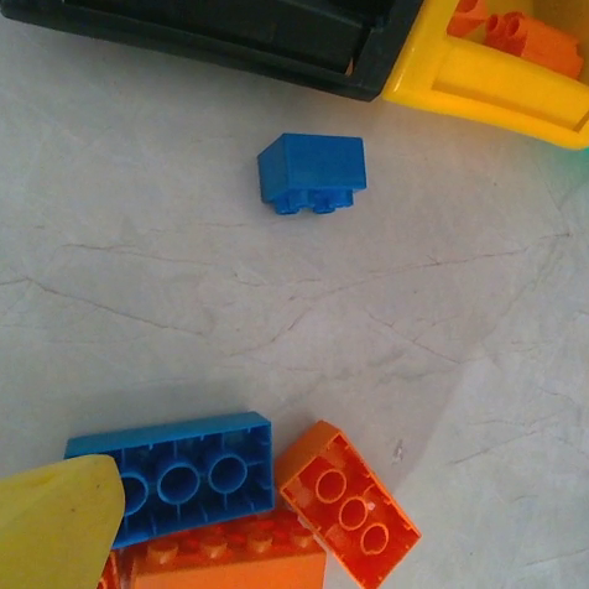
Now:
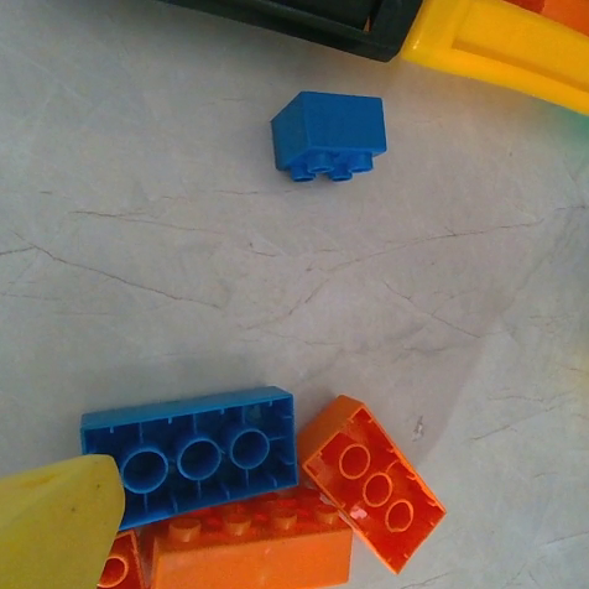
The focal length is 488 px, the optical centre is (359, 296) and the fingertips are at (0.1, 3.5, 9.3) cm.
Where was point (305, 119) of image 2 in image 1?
[287, 159]
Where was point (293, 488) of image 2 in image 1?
[270, 511]
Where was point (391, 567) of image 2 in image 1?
[365, 588]
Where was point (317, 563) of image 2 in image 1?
[290, 585]
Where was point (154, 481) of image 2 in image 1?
[134, 505]
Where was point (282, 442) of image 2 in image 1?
[261, 467]
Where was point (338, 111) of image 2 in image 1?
[318, 153]
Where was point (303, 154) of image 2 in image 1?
[286, 191]
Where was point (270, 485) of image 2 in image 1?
[247, 509]
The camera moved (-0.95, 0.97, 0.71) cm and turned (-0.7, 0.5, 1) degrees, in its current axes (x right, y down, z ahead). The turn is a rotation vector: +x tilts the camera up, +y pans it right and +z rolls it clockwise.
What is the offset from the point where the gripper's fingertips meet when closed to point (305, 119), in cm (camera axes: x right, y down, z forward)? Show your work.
Same point in image 1: (287, 159)
Lens distortion: small
With the camera's turn undone = (287, 159) rotated by (0.7, -0.5, -1) degrees = (280, 154)
Shift in y = 154 − 119 = 35 px
Pixels from centre = 154 − 296 = -142 px
Depth = (focal length × move down − pixels from centre × move ahead) ÷ shift = (488 × 0.97 − (-142) × 0.71) ÷ 35 = (473.36 − (-100.82)) ÷ 35 = 574.18 ÷ 35 = 16.4 cm
Right of the camera = (x − centre x) × depth ÷ focal length = (305 − 359) × 16.4 ÷ 488 = -1.8 cm
Down from the camera = (y − centre y) × depth ÷ focal length = (119 − 296) × 16.4 ÷ 488 = -5.9 cm
Offset = (right, down, depth) − fingertips = (-1.8, -5.9, 16.4) − (0.1, 3.5, 9.3) = (-1.9, -9.4, 7.1) cm
Between the fingers? no
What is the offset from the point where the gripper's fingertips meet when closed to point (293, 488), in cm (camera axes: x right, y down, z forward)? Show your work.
Same point in image 1: (270, 511)
Lens distortion: small
With the camera's turn undone = (270, 511) rotated by (0.7, -0.5, -1) degrees = (270, 506)
Shift in x = 270 − 293 = -23 px
Pixels from centre = 270 − 359 = -89 px
Depth = (focal length × move right − pixels from centre × move ahead) ÷ shift = (488 × (-0.95) − (-89) × 0.71) ÷ (-23) = (-463.6 − (-63.19)) ÷ (-23) = -400.41 ÷ (-23) = 17.4 cm
Right of the camera = (x − centre x) × depth ÷ focal length = (293 − 359) × 17.4 ÷ 488 = -2.4 cm
Down from the camera = (y − centre y) × depth ÷ focal length = (488 − 296) × 17.4 ÷ 488 = 6.8 cm
Offset = (right, down, depth) − fingertips = (-2.4, 6.8, 17.4) − (0.1, 3.5, 9.3) = (-2.5, 3.3, 8.1) cm
Between the fingers? no
